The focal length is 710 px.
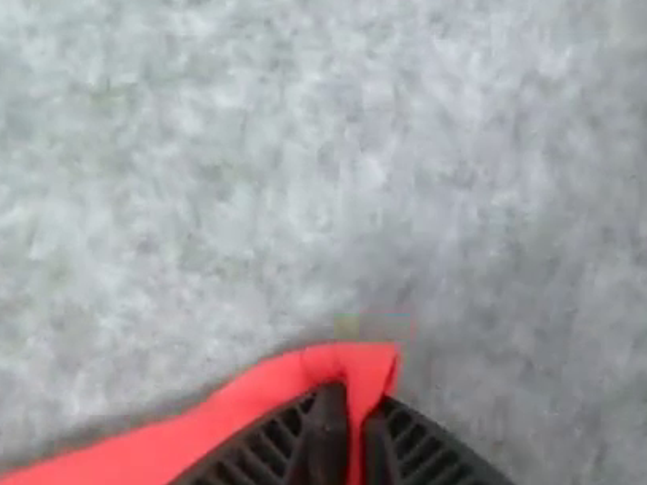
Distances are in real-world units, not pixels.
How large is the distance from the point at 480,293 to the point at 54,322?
0.078 metres

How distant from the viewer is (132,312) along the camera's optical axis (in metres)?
0.136

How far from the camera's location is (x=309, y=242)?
134mm

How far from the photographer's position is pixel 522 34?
5.28 inches

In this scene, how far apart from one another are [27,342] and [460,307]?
0.079 m

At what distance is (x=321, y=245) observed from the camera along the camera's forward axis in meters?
0.134

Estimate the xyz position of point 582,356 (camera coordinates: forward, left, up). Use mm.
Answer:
(126, -47, -21)

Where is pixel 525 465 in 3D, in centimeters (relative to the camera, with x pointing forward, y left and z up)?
(12.5, -3.6, -4.0)

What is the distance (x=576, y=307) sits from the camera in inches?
5.01

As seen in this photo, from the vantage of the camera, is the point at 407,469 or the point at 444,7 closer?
the point at 407,469

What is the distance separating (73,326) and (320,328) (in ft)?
0.147

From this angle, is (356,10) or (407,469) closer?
(407,469)

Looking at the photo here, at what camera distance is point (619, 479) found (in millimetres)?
123

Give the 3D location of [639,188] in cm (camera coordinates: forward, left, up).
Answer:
(12.9, -5.9, 1.0)

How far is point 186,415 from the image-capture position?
131mm

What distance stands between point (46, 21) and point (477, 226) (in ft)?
0.292

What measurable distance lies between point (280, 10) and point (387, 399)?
7.5 centimetres

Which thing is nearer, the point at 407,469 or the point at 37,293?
the point at 407,469

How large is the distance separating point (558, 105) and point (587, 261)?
0.097 feet

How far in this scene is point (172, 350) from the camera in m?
0.134

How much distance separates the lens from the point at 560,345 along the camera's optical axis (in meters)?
0.127
